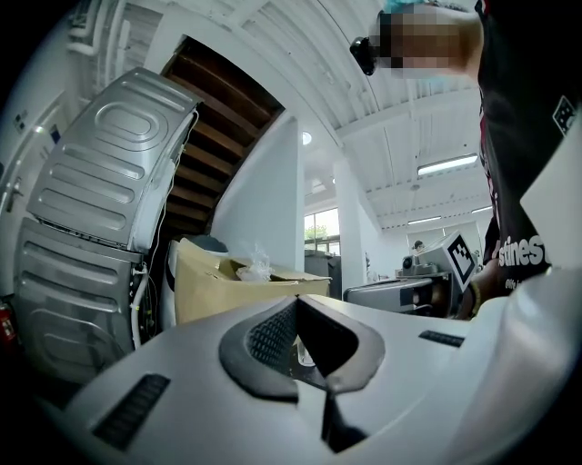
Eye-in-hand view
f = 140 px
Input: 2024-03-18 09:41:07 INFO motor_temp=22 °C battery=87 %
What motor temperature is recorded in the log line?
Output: The recorded motor temperature is 22 °C.
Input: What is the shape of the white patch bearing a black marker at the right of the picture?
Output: Roughly square, tilted
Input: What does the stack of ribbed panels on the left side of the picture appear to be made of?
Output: Grey sheet metal
Input: Depth reading at the cardboard box at (214,283)?
Output: Estimated at 29.1 cm.
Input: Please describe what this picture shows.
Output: The picture shows a fisheye view from behind a gripper in a white-walled indoor space, with grey metal appliances stacked on the left, an open cardboard box in the middle, the underside of a wooden staircase above, and a person in dark clothing on the right.
Input: In this image, is point (203,299) over 20 cm away from the camera?
Output: Yes.
